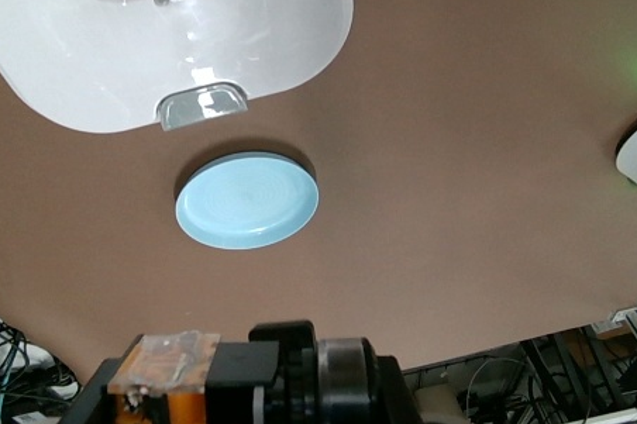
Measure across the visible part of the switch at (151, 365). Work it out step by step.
Actual size ≈ 2.5 cm
Edge pixels: (117, 369), (212, 360)
Apparent size = √((212 − 117)² + (369 − 360)²) = 95 px
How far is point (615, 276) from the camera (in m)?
1.139
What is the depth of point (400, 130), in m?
0.693
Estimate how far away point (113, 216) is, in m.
0.726
